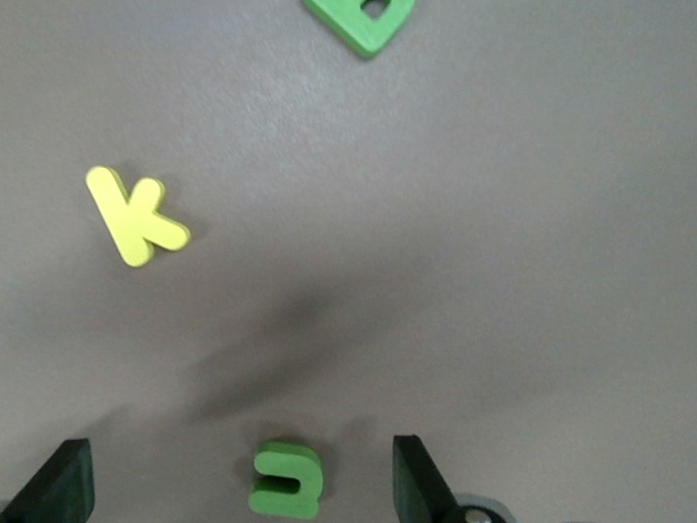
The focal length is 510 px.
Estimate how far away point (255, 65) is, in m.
0.16
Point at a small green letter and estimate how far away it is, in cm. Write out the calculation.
Position in the image: (288, 491)
Endpoints: (283, 515), (292, 444)
Size in the image = sqrt((292 - 283)^2 + (515 - 444)^2) = 72 px
Physical size ≈ 2.4 cm
Depth = focal length * physical size / size in the image = 510 * 2.4 / 72 = 17.0 cm
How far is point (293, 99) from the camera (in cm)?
16.4
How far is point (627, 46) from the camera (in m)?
0.16
